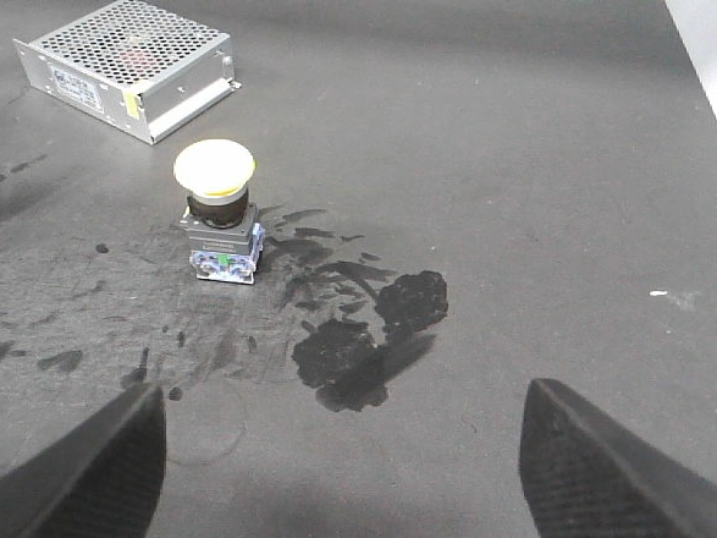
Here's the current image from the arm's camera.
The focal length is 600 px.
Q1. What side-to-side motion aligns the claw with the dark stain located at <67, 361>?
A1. I'd say 138 millimeters to the left.

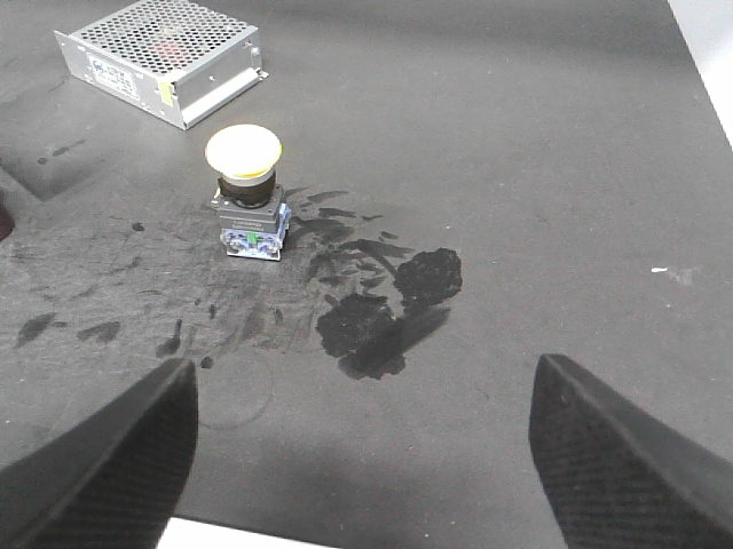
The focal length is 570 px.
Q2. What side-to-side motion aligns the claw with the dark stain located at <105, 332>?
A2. I'd say 138 millimeters to the left.

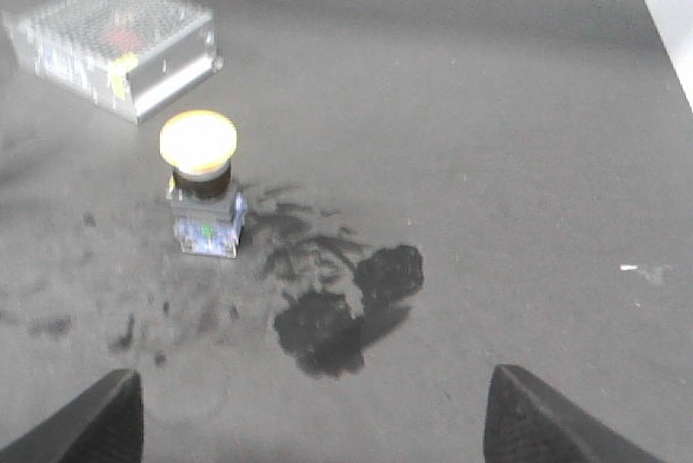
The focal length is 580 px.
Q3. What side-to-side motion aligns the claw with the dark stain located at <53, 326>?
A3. I'd say 136 millimeters to the left.

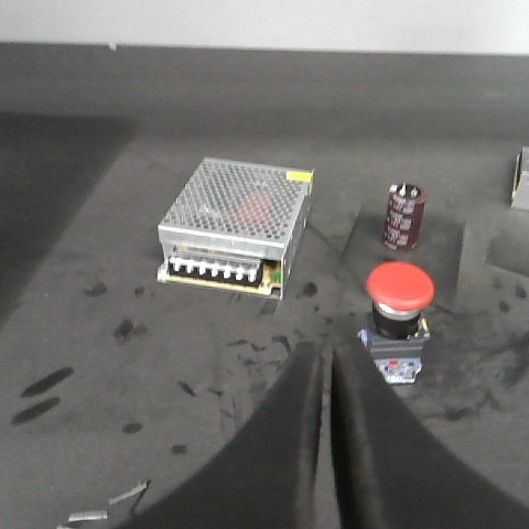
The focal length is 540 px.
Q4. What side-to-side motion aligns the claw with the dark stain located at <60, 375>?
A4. I'd say 164 millimeters to the left.

